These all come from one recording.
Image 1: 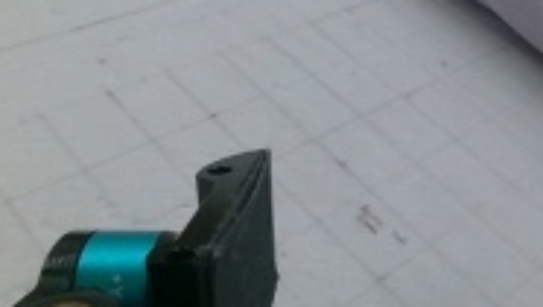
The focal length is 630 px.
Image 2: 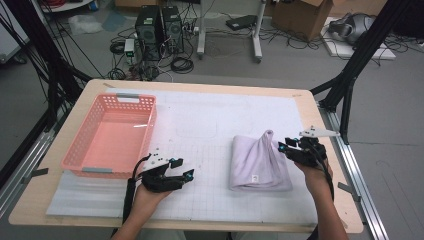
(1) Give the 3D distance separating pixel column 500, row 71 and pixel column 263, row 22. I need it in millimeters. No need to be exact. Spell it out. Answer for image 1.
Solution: Eighty-nine millimetres.
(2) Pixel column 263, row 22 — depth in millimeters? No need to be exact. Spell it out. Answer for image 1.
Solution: Two hundred twenty-nine millimetres.
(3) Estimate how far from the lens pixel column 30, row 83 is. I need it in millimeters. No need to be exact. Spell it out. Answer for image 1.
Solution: One hundred ninety-two millimetres.
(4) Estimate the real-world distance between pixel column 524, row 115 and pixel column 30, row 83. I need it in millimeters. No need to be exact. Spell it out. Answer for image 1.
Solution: One hundred fifty-six millimetres.
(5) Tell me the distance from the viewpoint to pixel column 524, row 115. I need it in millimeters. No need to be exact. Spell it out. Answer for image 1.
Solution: Two hundred ten millimetres.
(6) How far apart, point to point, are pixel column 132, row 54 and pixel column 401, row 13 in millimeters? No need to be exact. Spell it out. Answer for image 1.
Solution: One hundred five millimetres.
